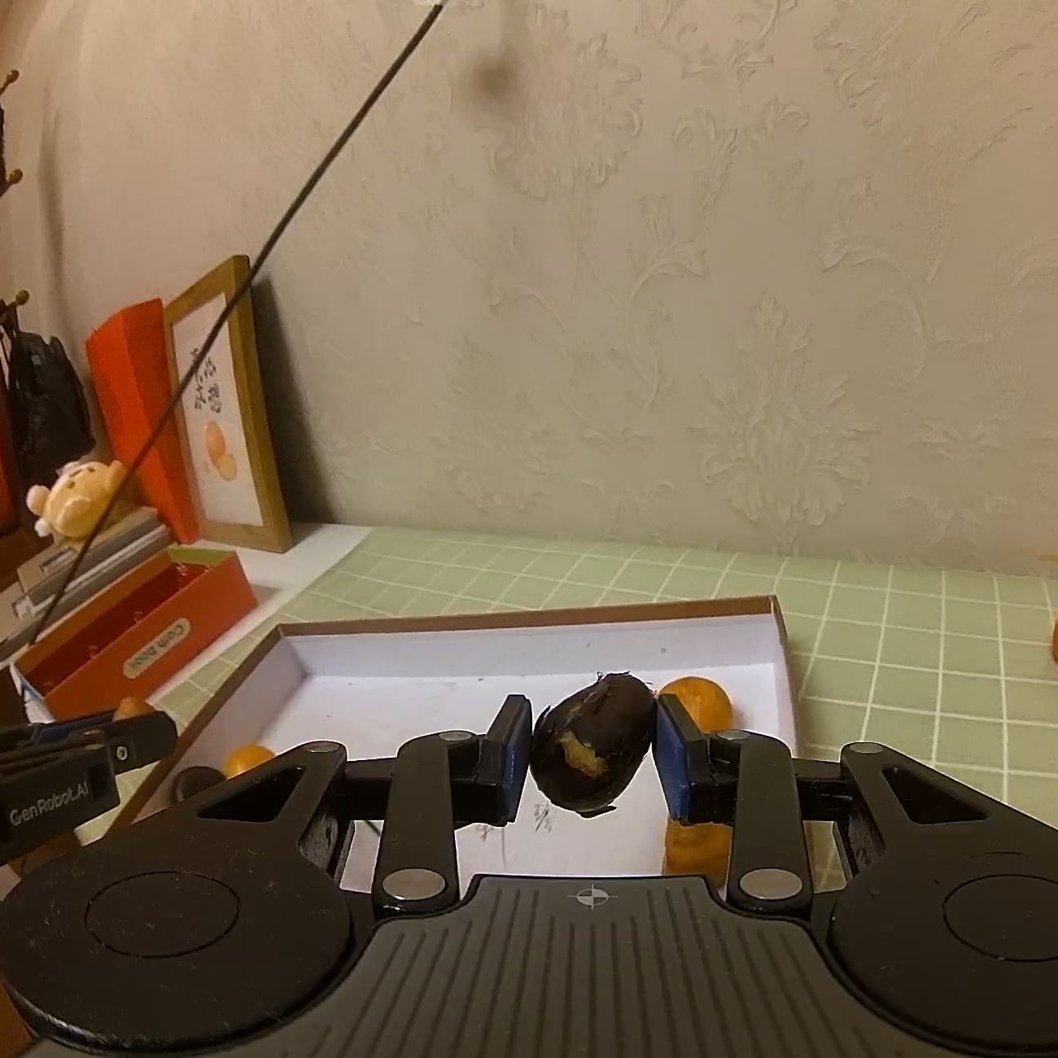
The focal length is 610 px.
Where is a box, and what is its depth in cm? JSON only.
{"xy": [115, 648], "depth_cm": 38.5}
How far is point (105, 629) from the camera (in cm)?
50.0
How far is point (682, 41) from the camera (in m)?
0.292
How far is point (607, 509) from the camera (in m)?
0.513
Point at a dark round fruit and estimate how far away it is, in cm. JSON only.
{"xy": [591, 744], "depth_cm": 12.4}
